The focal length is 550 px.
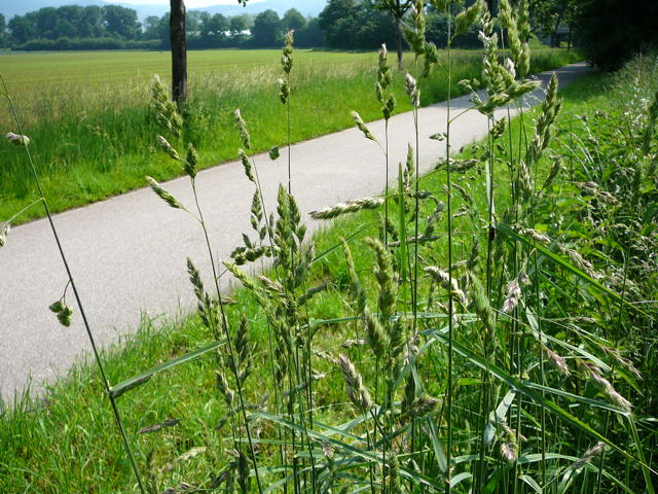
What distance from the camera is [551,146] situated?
25.4 feet

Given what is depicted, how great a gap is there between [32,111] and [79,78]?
28.6m

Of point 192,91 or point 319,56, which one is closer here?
point 192,91

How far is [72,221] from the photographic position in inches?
274

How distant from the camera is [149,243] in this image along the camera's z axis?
6.22 metres

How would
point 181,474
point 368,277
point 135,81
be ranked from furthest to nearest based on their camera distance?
1. point 135,81
2. point 368,277
3. point 181,474

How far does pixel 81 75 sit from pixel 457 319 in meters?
43.8

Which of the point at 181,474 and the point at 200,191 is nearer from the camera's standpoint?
the point at 181,474

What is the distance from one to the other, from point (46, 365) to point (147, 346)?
89 centimetres

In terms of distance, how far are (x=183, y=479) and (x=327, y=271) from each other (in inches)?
114

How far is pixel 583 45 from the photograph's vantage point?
2991 centimetres

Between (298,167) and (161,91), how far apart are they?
8386mm

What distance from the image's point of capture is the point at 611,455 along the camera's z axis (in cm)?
196

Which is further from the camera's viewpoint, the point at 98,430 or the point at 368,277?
the point at 368,277

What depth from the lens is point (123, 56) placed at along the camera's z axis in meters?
79.6

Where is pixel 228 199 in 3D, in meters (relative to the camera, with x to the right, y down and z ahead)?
(-1.40, -0.67, 7.73)

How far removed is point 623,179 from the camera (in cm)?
391

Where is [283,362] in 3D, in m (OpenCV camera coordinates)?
(-0.11, 0.28, 1.32)

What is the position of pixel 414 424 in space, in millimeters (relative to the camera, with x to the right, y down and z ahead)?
(226, 466, 1454)

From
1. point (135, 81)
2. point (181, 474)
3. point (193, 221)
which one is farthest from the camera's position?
point (135, 81)

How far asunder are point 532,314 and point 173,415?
195 centimetres

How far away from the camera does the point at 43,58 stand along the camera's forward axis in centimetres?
7438

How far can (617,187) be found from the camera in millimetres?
3152
